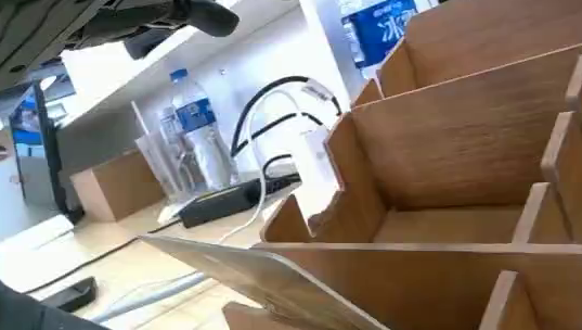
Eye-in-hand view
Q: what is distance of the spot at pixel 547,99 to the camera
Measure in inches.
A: About 5.7 inches from the camera.
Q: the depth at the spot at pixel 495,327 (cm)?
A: That's 9.2 centimeters.
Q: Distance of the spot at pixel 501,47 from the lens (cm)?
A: It's 19.8 centimeters away.
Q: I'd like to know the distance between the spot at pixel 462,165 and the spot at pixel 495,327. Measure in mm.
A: They're about 96 millimeters apart.
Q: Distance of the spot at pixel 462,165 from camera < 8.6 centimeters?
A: No
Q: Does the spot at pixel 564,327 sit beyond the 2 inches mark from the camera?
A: Yes
